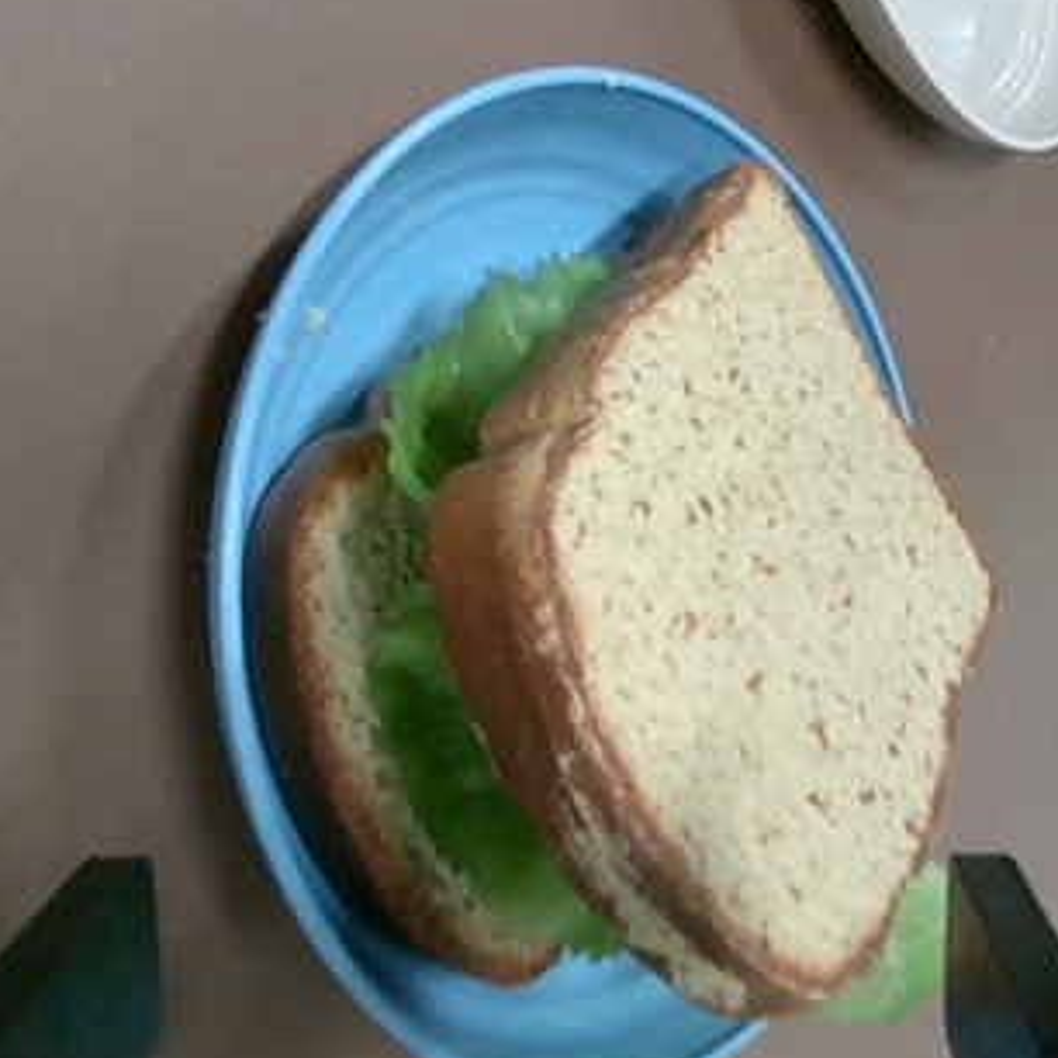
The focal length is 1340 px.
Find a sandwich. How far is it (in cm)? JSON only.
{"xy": [634, 603], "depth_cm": 20.3}
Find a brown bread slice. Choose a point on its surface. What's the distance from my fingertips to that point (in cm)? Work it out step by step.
Where the fingertips would meet: at (556, 884), depth: about 16.4 cm
Brown bread slice: at (710, 579), depth: about 22.0 cm
Forward = object depth - fingertip depth = 22.0 - 16.4 = 5.6 cm
Right of the fingertips: about 2.2 cm
Down from the fingertips: about -2.9 cm
Total distance = sqrt(forward^2 + right^2 + down^2) = sqrt(5.6^2 + 2.2^2 + (-2.9)^2) = 6.7 cm
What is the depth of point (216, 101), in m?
0.24
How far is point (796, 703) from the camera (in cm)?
22.7
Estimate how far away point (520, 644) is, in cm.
18.8
